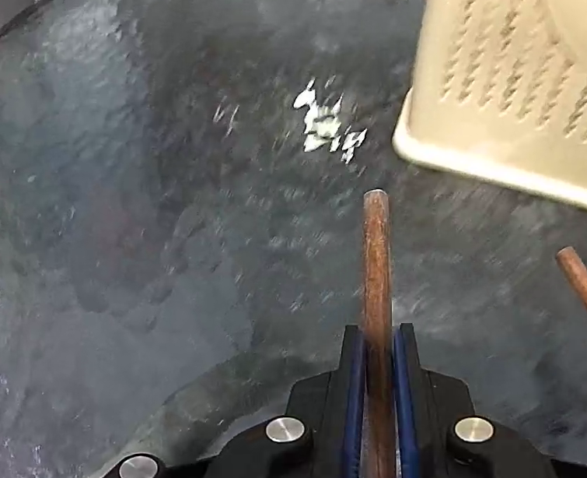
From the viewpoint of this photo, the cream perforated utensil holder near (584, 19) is 5 in away.
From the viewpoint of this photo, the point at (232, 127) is 9 in away.
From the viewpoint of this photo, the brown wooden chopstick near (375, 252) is 6 in away.
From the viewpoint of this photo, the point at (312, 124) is 9 in away.
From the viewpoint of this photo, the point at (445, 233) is 7 in away.
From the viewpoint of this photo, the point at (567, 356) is 6 in away.
